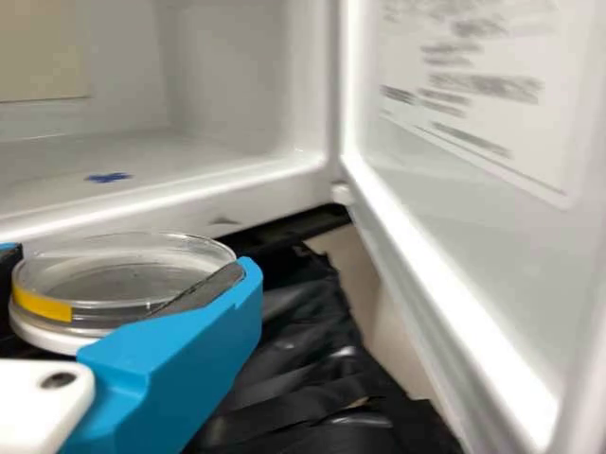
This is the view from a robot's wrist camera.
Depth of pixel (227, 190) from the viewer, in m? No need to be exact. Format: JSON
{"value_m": 0.26}
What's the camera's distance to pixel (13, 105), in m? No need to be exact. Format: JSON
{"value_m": 0.39}
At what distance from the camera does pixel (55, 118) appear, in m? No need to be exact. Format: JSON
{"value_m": 0.42}
